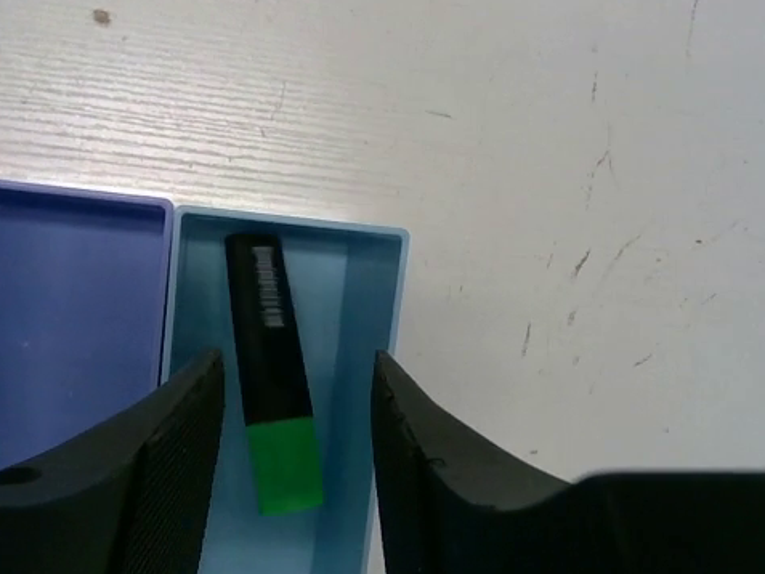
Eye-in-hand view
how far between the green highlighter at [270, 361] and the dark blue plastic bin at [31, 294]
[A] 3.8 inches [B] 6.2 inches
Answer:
A
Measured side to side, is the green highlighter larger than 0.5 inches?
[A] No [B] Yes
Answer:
B
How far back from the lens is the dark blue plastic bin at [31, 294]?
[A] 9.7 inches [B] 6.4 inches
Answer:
A
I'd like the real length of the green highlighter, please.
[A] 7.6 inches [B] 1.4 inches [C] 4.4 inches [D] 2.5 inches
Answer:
C
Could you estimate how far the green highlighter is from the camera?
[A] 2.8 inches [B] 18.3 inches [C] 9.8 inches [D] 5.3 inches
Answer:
C
